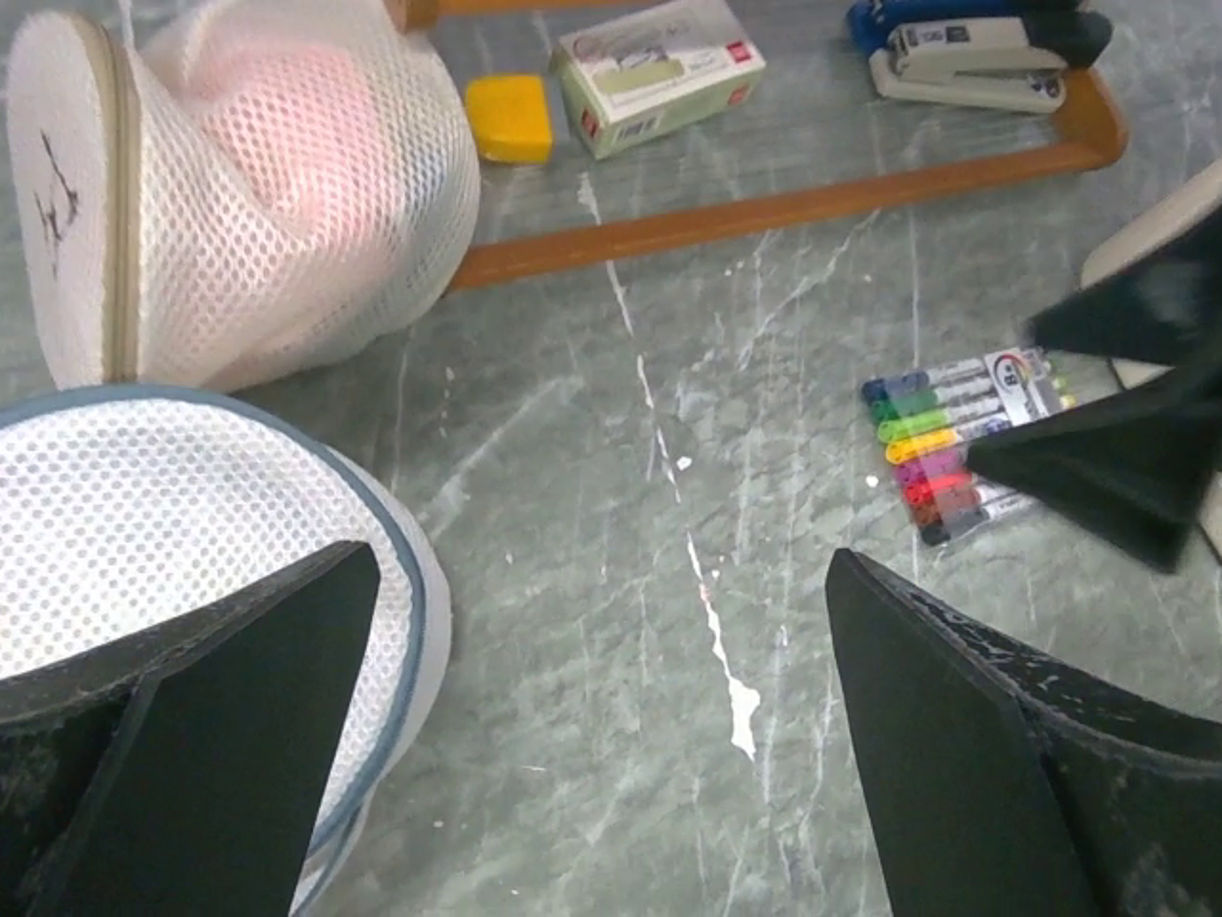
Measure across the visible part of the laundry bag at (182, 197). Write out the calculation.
Actual size ≈ 18.6 cm
Opposite edges: (20, 209), (477, 177)
Size in pixels = sqrt((477 - 20)^2 + (209 - 177)^2) = 458 px
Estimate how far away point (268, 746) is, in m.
0.107
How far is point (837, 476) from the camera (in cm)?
46.1
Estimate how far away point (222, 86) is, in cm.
29.7
